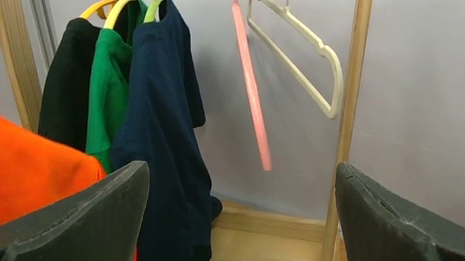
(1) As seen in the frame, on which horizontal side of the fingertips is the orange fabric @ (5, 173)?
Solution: left
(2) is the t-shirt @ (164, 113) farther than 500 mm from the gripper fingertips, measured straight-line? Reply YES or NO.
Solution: NO
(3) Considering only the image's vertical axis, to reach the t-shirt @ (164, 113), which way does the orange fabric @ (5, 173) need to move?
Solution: up
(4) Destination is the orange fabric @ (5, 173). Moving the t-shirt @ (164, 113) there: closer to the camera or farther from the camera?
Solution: closer
